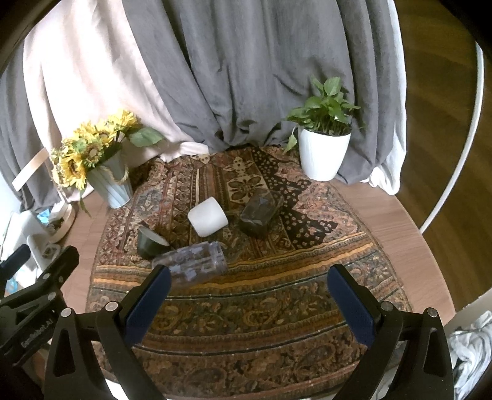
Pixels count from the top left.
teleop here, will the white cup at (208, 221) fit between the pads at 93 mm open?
Yes.
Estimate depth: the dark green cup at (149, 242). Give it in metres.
0.325 m.
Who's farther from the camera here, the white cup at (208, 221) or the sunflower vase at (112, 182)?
The sunflower vase.
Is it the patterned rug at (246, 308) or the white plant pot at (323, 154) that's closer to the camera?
The patterned rug.
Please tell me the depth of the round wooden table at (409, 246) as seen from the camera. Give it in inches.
12.6 in.
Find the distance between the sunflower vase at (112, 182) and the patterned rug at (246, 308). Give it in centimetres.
46.2 cm.
